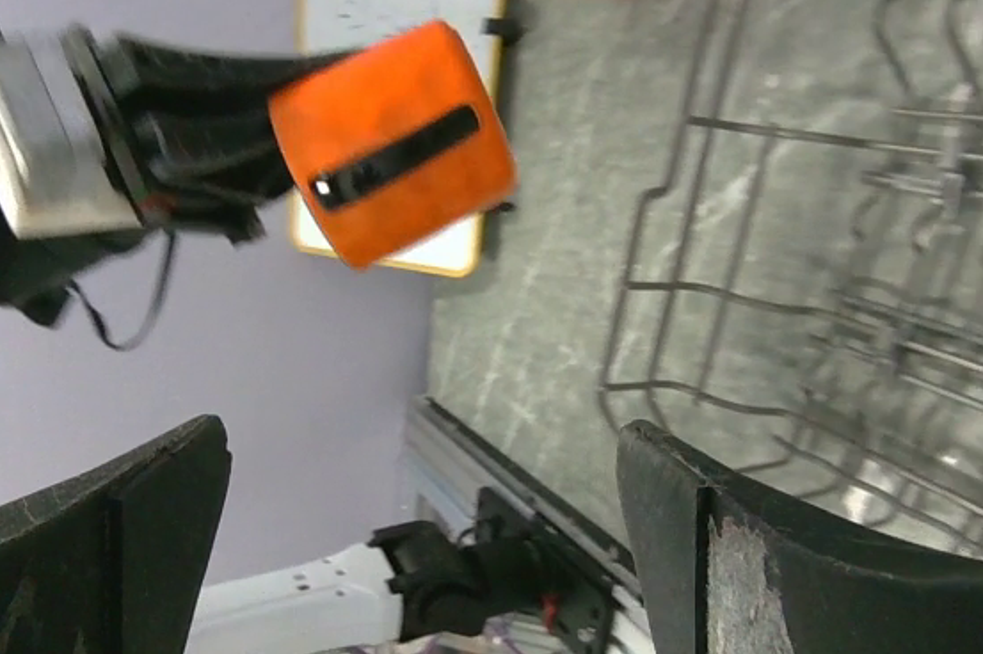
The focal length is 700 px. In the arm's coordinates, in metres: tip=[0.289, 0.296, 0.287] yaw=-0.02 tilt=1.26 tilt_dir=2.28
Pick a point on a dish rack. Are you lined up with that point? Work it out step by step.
Dish rack: at (813, 333)
Going straight down, the gripper lands: right of the image
Offset right in the image ≈ -0.113 m
Offset up in the image ≈ 0.006 m
Image right, in the arm's axes = (cos(yaw), sin(yaw)) = (cos(-0.02), sin(-0.02)) = (1.000, -0.020)
Image up, in the arm's axes = (-sin(yaw), cos(yaw)) = (0.020, 1.000)
Move = offset right × image right + offset up × image up = -0.113 × (1.000, -0.020) + 0.006 × (0.020, 1.000) = (-0.113, 0.008) m
New position = tip + move = (0.289, 0.296) + (-0.113, 0.008) = (0.176, 0.304) m
Length of the move = √((-0.113)² + 0.008²) = 0.113 m
Lined up (within 0.02 m)? 0.113 ≥ 0.02, so no
